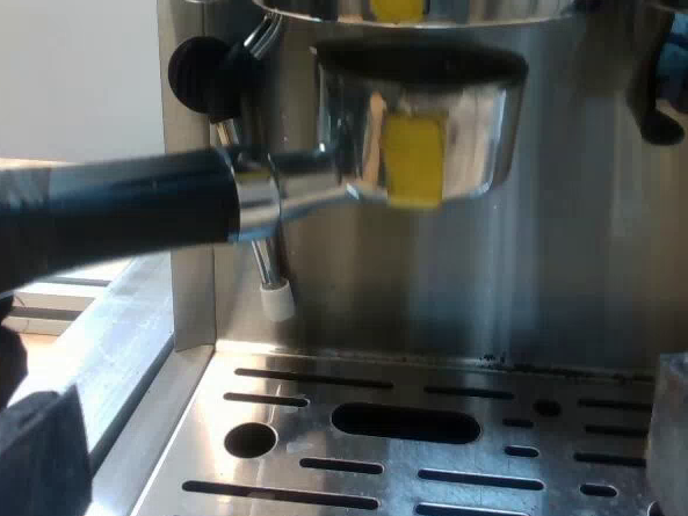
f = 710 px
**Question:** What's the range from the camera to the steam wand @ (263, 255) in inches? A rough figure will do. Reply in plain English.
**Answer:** The camera is 11 inches from the steam wand @ (263, 255).

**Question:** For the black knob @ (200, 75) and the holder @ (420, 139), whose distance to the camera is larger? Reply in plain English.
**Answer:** I'd go with the black knob.

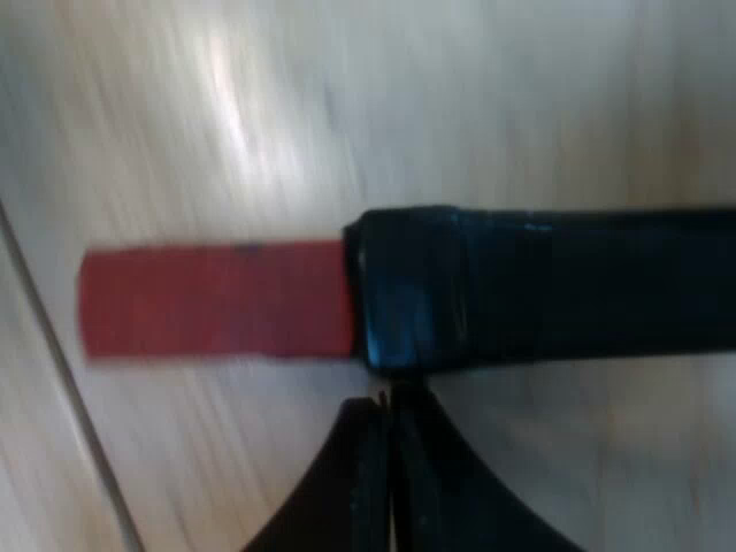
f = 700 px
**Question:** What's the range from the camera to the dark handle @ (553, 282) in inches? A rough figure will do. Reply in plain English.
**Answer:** The camera is 4 inches from the dark handle @ (553, 282).

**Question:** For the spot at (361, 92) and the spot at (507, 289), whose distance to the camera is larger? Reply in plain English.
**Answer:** I'd go with the spot at (361, 92).

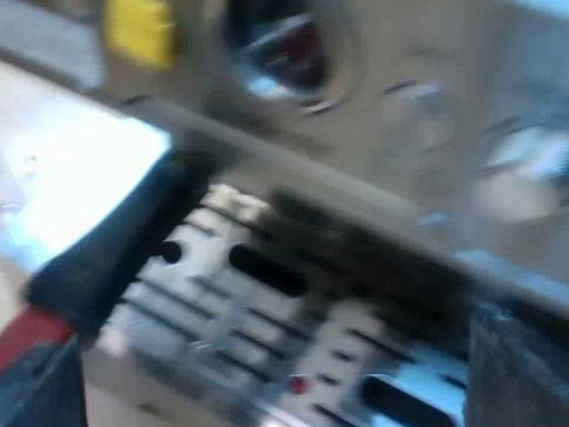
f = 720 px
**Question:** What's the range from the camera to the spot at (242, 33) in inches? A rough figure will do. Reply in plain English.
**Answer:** The camera is 8 inches from the spot at (242, 33).

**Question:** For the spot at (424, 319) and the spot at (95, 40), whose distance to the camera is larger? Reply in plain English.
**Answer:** I'd go with the spot at (424, 319).

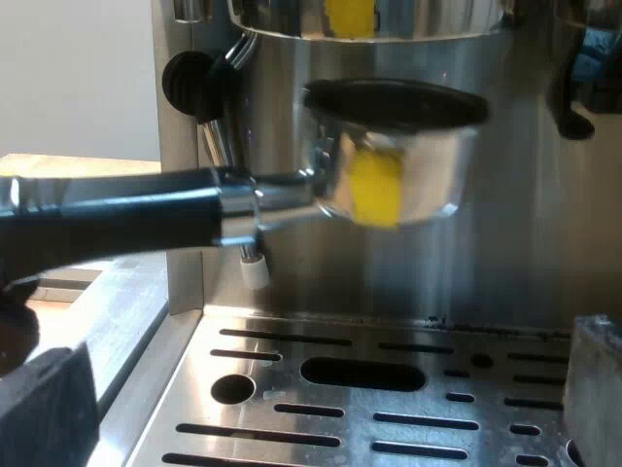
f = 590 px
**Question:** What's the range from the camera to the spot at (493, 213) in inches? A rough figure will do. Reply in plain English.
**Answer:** The camera is 11 inches from the spot at (493, 213).

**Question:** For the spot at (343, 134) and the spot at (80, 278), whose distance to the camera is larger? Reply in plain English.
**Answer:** I'd go with the spot at (80, 278).

